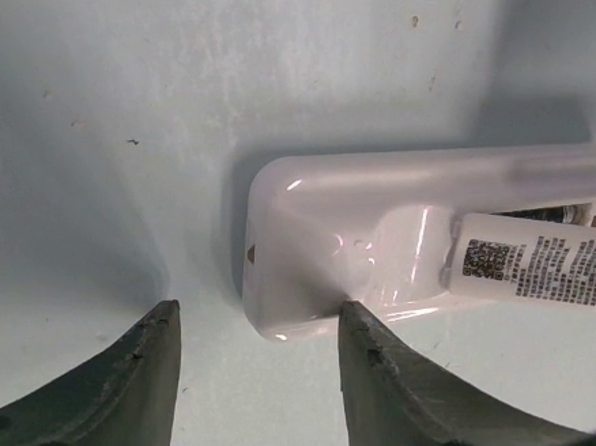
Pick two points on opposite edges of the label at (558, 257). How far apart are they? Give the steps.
Actual span ≈ 2.2 cm
Edge pixels: (553, 304), (563, 224)
Span in pixels = √((563 - 553)² + (304 - 224)²) = 81 px
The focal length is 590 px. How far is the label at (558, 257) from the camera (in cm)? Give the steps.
Distance from the camera = focal length · actual span / span in pixels = 590 · 2.2 / 81 = 16.0 cm
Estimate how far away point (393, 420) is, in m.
0.09
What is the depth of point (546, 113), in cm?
18.3
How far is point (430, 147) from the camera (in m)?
0.17
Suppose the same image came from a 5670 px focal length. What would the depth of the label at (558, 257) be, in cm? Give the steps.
Distance from the camera = focal length · actual span / span in pixels = 5670 · 2.2 / 81 = 154.0 cm
